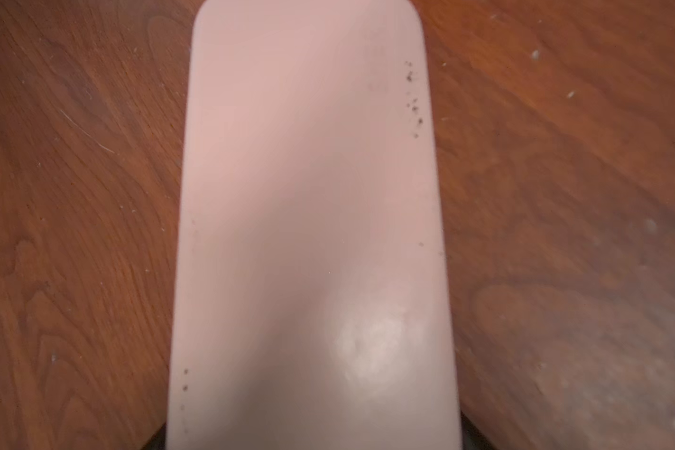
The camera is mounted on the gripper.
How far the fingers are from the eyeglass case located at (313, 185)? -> Distance is 6.3 centimetres.
